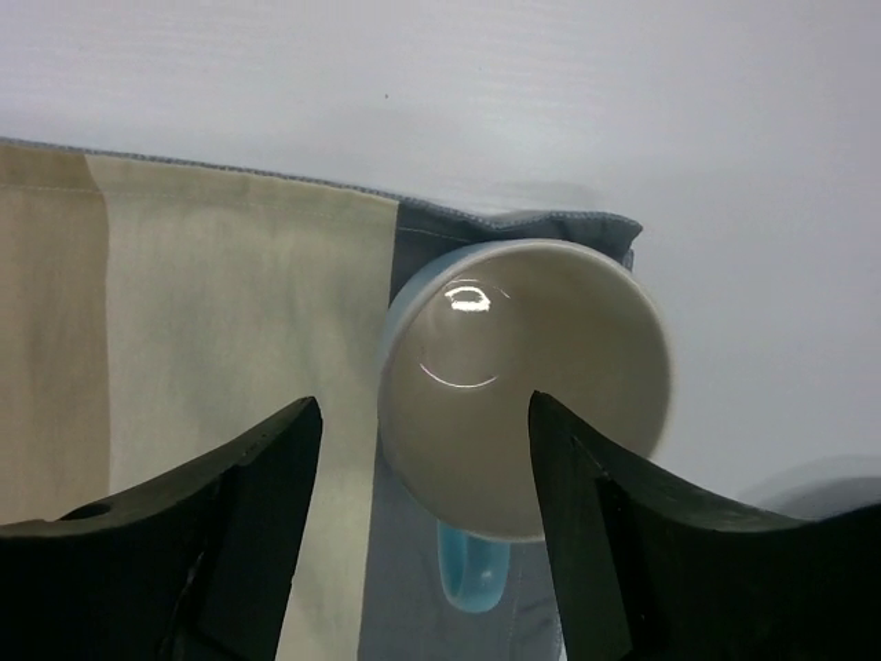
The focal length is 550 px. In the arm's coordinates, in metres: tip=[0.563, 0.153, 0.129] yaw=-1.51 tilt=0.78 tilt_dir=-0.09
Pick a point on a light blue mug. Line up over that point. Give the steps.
Light blue mug: at (500, 322)
Going straight down, the gripper lands at: (404, 363)
Offset right in the picture ≈ 0.040 m
Offset up in the picture ≈ 0.016 m
Picture right, in the arm's axes = (cos(yaw), sin(yaw)) = (cos(-1.51), sin(-1.51)) = (0.061, -0.998)
Picture up, in the arm's axes = (-sin(yaw), cos(yaw)) = (0.998, 0.061)
Move = offset right × picture right + offset up × picture up = 0.040 × (0.061, -0.998) + 0.016 × (0.998, 0.061) = (0.018, -0.039) m
New position = tip + move = (0.563, 0.153) + (0.018, -0.039) = (0.581, 0.114) m
Distance to move = √(0.018² + (-0.039)²) = 0.043 m
Lined up before moving (within 0.02 m)? 0.043 ≥ 0.02, so no
